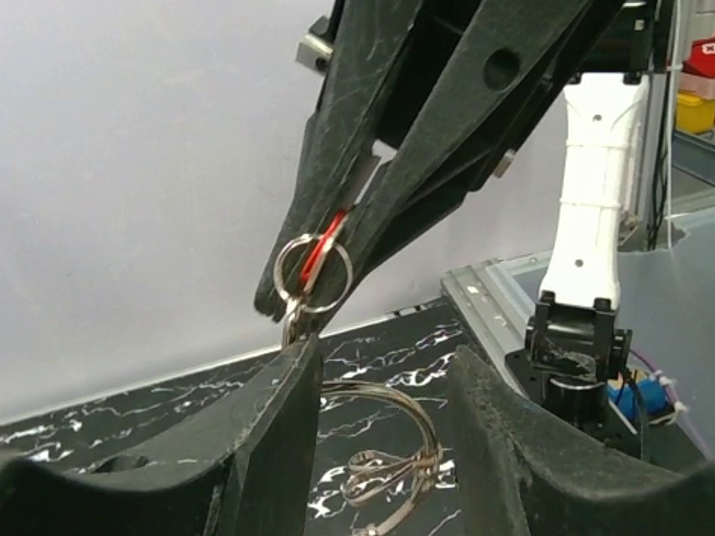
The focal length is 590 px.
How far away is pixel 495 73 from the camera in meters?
0.138

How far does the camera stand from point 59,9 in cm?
56.5

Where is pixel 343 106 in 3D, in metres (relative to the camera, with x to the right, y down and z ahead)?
(-0.003, -0.038, 0.142)

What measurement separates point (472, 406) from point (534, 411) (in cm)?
1.1

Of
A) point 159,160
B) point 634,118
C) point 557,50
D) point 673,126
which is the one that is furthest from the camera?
point 673,126

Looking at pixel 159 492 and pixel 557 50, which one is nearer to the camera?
pixel 159 492

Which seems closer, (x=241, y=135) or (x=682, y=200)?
(x=241, y=135)

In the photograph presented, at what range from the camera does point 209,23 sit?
59.4cm

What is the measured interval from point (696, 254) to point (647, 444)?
354 mm

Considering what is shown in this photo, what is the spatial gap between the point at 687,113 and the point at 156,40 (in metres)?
2.475

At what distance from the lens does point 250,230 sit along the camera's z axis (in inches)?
28.22

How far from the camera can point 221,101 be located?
635 millimetres

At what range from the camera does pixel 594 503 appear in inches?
1.68

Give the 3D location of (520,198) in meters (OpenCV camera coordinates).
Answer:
(0.221, -0.094, 0.793)

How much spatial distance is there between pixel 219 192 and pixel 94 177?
0.131 m

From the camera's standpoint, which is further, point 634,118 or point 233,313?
point 233,313

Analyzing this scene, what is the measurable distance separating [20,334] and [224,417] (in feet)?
2.451

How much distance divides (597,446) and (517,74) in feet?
0.289

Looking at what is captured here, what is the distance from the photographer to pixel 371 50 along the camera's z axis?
0.139 metres

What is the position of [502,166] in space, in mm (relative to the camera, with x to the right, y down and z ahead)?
(47, -33, 190)

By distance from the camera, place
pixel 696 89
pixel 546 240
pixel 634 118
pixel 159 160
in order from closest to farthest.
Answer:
pixel 634 118 < pixel 159 160 < pixel 546 240 < pixel 696 89

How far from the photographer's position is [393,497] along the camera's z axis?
1.777 ft

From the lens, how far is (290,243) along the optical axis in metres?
0.144
